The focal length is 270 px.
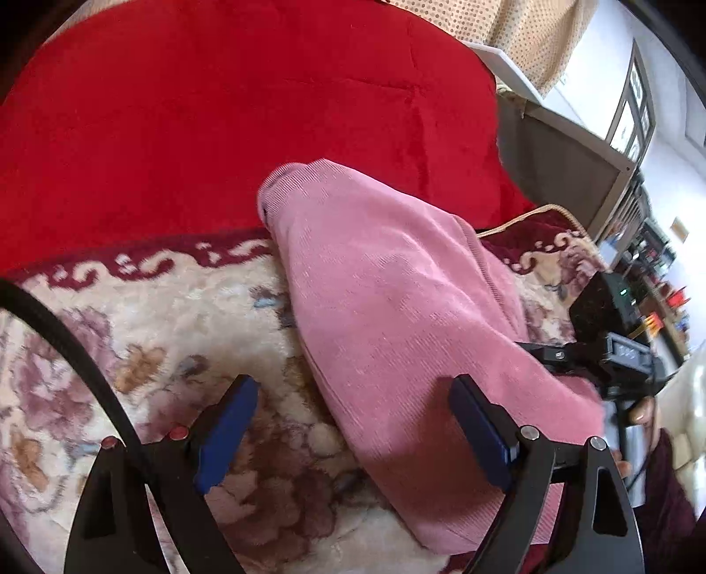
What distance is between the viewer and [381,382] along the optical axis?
13.1 cm

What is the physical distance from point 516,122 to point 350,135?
0.71 metres

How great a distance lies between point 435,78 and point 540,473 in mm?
627

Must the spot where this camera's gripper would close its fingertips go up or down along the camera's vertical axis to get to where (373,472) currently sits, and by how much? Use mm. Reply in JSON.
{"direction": "down", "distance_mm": 52}

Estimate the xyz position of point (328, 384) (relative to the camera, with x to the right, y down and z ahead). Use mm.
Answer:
(-12, 43, 141)

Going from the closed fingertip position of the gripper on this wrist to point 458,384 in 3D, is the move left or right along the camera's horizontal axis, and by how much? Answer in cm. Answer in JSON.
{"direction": "right", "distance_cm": 4.5}

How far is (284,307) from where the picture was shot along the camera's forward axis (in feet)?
0.72

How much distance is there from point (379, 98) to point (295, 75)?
14.7cm

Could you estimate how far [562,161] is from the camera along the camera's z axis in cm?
57.9

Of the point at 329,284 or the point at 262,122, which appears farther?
the point at 262,122

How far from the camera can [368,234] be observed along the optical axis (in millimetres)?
180

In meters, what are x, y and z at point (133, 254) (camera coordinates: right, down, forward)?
(-0.250, -0.057, 0.233)

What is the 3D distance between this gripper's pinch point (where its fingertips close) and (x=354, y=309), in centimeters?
3.8

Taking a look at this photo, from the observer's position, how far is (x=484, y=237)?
0.52 m

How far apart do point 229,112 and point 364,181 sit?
266 millimetres

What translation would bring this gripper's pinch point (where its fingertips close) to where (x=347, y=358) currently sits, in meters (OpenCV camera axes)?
(-0.002, -0.006, 0.011)

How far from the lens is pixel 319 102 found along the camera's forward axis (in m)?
0.33

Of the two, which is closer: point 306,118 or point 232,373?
point 232,373

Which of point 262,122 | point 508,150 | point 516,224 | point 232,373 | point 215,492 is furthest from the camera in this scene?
point 508,150

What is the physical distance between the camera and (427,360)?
127 mm

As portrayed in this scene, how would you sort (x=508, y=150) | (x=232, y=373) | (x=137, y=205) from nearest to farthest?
(x=232, y=373) < (x=137, y=205) < (x=508, y=150)

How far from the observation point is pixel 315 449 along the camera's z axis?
0.15 meters

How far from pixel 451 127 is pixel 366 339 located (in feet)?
1.69

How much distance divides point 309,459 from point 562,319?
48.3 cm

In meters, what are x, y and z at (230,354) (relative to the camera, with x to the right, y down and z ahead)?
(-0.089, 0.037, 0.182)

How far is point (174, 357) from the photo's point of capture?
0.564ft

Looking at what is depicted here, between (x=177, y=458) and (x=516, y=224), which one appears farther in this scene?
(x=516, y=224)
